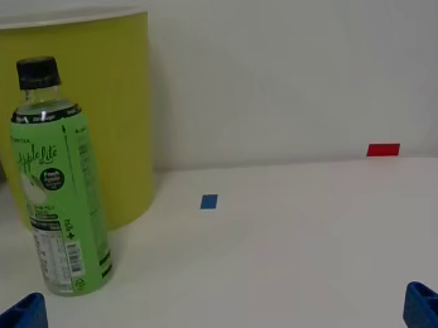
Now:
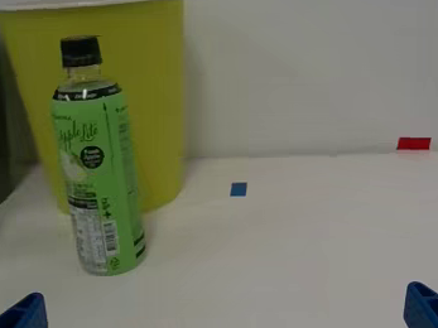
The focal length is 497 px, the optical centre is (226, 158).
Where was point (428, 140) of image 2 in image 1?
[397, 147]
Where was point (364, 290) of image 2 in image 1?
[329, 304]
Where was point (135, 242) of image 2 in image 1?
[101, 262]
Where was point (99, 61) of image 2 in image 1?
[57, 82]
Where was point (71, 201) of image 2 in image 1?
[33, 223]
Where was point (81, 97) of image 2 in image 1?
[39, 120]
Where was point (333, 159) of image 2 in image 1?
[303, 168]
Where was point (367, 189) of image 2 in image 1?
[336, 199]
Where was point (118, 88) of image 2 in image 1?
[77, 109]
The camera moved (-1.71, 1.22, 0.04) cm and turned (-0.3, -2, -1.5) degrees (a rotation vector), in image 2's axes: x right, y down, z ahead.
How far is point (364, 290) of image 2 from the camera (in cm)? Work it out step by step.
In image 1: (329, 304)
Lens distortion: small
Without the rotation = (329, 304) rotated by (0.3, 2, 1.5) degrees = (343, 305)
Shift in x = 343 - 364 = -21 px
Pixels from centre = 343 - 226 = 117 px
Depth = (focal length · move right - pixels from centre · move ahead) / shift = (497 · (-1.71) - 117 · 0.04) / (-21) = (-849.87 - 4.68) / (-21) = -854.55 / (-21) = 40.7 cm
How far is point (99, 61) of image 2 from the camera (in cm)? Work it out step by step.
In image 1: (57, 82)
Lens distortion: small
Without the rotation = (57, 82) rotated by (0.3, 2, 1.5) degrees = (78, 76)
Shift in x = 78 - 99 = -21 px
Pixels from centre = 78 - 226 = -148 px
Depth = (focal length · move right - pixels from centre · move ahead) / shift = (497 · (-1.71) - (-148) · 0.04) / (-21) = (-849.87 - (-5.92)) / (-21) = -843.95 / (-21) = 40.2 cm
